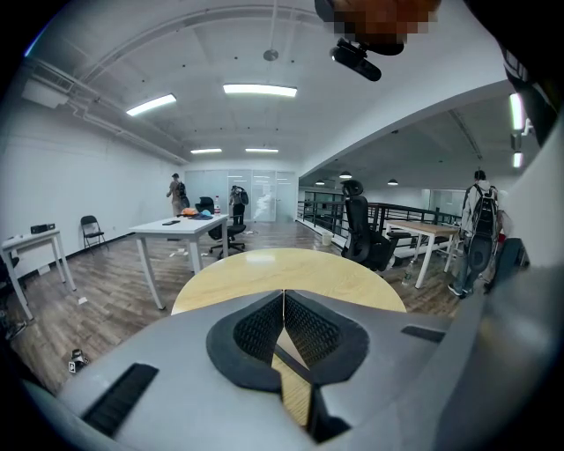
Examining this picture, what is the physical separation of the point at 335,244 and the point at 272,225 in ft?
8.51

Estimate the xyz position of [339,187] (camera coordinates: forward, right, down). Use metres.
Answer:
(5.956, 2.687, -1.825)

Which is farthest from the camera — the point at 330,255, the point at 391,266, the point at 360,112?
the point at 360,112

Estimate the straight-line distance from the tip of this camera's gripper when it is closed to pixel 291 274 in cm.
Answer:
32.5

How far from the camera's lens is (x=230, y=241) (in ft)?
8.34

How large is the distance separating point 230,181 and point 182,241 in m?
3.37

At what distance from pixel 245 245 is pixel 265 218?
307.4 cm

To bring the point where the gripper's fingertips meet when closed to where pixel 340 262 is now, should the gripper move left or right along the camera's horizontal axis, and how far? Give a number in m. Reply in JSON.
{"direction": "right", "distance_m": 0.219}

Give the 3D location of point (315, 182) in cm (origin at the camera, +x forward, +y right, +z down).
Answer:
(570.8, 145.2, -190.5)

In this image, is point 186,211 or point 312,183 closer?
point 186,211

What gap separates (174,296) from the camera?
3.497 ft

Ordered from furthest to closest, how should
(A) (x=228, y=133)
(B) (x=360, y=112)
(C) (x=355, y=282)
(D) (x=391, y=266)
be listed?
(A) (x=228, y=133) > (B) (x=360, y=112) > (D) (x=391, y=266) > (C) (x=355, y=282)

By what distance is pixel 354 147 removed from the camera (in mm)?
2309

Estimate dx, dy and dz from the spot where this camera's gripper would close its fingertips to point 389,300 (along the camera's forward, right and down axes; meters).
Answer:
(0.151, 0.262, 0.140)

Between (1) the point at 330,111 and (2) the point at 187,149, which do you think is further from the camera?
(2) the point at 187,149

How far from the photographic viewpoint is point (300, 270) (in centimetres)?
44.1

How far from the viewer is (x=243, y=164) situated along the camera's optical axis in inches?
203.03

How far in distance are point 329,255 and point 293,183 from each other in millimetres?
5374

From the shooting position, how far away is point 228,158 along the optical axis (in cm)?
502.3

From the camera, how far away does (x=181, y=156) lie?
4.24 metres

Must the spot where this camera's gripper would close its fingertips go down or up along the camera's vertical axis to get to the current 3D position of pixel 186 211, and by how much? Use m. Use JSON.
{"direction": "up", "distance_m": 0.204}

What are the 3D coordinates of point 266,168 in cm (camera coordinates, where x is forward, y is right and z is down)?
(531.1, -70.5, -238.1)

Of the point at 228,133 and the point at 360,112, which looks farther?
the point at 228,133

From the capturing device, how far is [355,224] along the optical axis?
52.01 inches

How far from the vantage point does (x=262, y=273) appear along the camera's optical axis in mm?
419

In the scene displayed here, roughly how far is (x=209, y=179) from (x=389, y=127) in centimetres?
597.0

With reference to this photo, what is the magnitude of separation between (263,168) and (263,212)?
6.143ft
